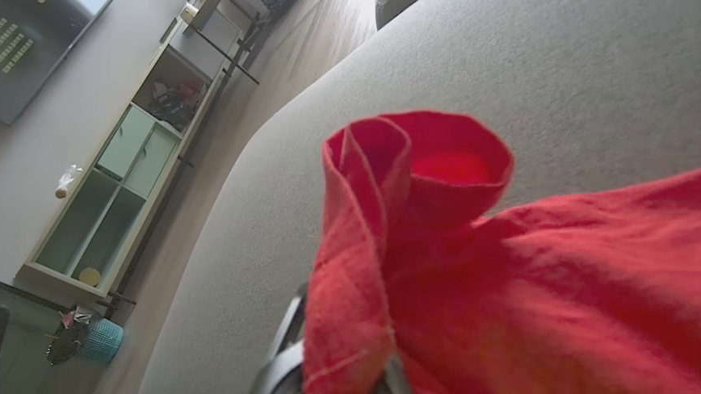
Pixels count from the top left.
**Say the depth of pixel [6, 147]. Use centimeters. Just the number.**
209.0

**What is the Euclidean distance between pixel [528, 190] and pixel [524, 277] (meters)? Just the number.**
0.063

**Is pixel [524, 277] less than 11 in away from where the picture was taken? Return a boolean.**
true

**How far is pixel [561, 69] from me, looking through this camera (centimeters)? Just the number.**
21.6

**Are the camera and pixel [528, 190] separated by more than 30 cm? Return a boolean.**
false

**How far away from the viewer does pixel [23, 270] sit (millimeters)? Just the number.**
2008

